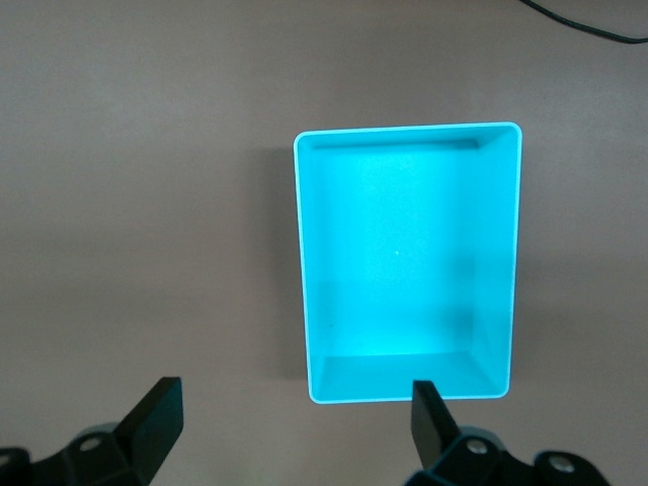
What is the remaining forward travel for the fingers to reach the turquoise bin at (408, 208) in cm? Around 37.5 centimetres.
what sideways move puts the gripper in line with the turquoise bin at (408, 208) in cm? Right: 12.5 centimetres.
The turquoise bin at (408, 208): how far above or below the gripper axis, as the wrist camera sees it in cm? Up: 6.6 centimetres.
